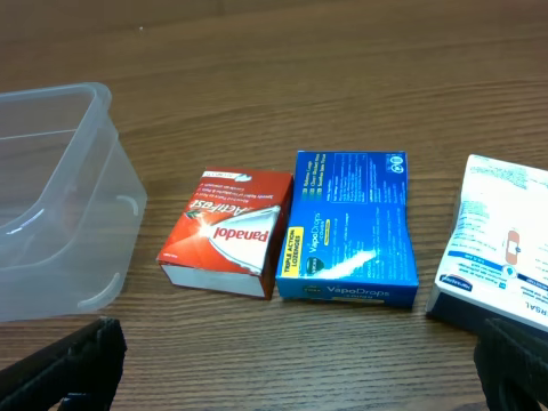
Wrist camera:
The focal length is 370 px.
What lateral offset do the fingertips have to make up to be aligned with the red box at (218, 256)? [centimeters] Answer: Left by 4.7 centimeters
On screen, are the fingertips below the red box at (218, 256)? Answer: Yes
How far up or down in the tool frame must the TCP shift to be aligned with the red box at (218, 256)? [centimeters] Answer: Down by 5.3 centimeters
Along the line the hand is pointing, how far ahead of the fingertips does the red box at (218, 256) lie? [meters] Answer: ~0.122 meters
